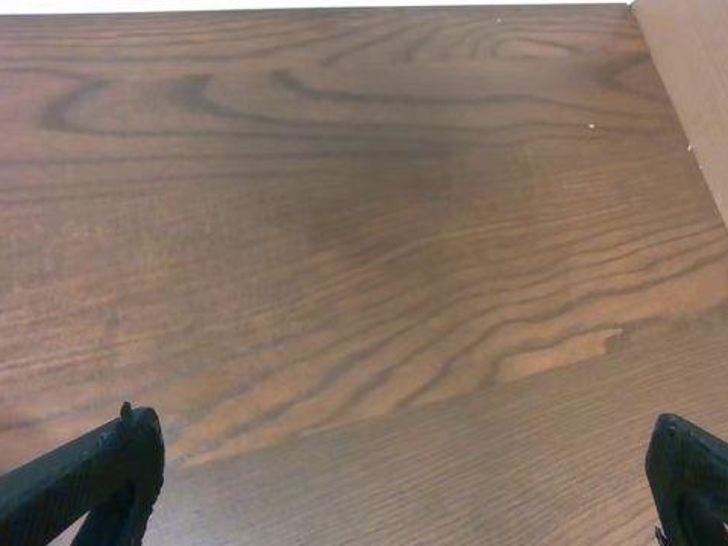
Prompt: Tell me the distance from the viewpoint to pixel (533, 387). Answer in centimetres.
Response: Approximately 37.0 centimetres.

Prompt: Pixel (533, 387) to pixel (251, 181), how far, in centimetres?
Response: That's roughly 26.8 centimetres.

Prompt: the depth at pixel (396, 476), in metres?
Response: 0.335 metres or so.

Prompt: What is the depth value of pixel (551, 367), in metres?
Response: Looks like 0.377 metres.

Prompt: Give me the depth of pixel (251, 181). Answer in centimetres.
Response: Looks like 38.2 centimetres.

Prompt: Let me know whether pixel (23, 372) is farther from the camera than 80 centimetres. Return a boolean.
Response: False

